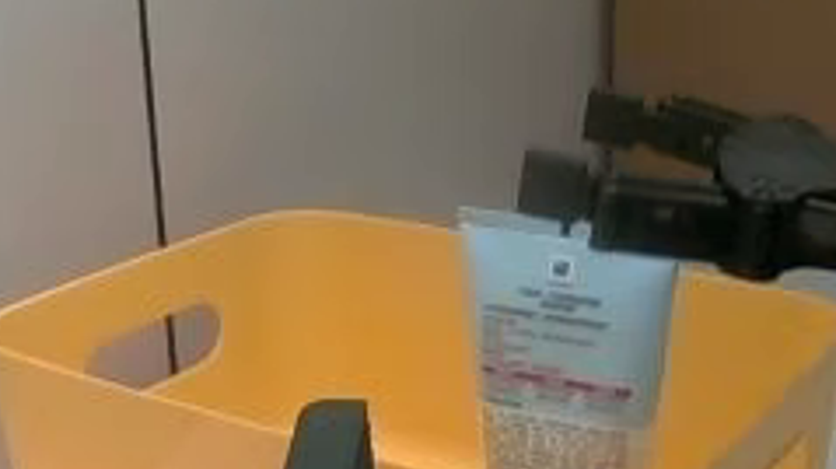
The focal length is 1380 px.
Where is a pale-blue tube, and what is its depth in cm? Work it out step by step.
Pixel: (568, 358)
Endpoints: (475, 350), (667, 369)
Apparent size = √((667 − 475)² + (369 − 350)²) = 193 px
Physical size ≈ 6.5 cm
Distance = focal length × physical size ÷ apparent size = 1380 × 6.5 ÷ 193 = 46.5 cm
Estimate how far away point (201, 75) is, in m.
0.644
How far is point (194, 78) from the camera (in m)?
0.639
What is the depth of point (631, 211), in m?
0.383
